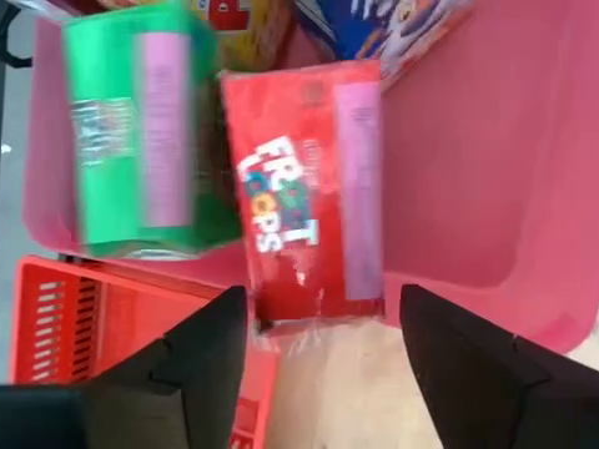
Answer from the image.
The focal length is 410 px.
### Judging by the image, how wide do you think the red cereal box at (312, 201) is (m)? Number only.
0.034

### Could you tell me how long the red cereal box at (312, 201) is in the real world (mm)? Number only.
61

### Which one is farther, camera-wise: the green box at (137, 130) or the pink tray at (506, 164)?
pink tray

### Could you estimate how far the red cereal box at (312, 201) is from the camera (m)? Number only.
0.098

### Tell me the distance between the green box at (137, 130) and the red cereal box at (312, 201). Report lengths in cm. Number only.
4.5

